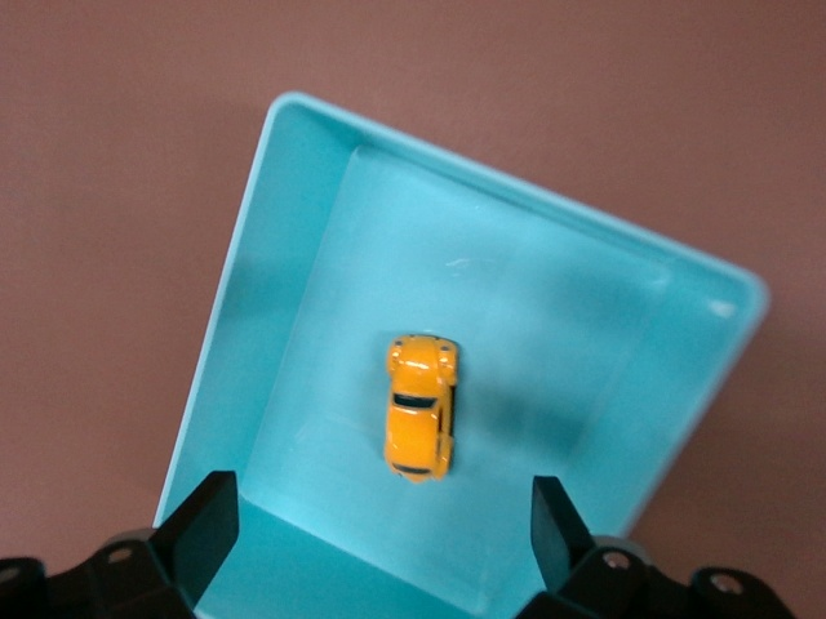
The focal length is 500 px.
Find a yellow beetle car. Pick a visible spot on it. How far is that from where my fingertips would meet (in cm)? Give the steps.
Where the fingertips would meet: at (385, 504), depth ~ 16.4 cm
Yellow beetle car: at (420, 360), depth ~ 32.6 cm
Forward = object depth - fingertip depth = 32.6 - 16.4 = 16.2 cm
Right of the fingertips ~ 1.2 cm
Down from the fingertips ~ -3.3 cm
Distance = sqrt(forward**2 + right**2 + down**2) = sqrt(16.2**2 + 1.2**2 + (-3.3)**2) = 16.6 cm
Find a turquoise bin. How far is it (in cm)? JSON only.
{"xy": [600, 332], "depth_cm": 32.6}
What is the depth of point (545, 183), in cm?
31.5
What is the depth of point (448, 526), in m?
0.379
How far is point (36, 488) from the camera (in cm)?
45.4
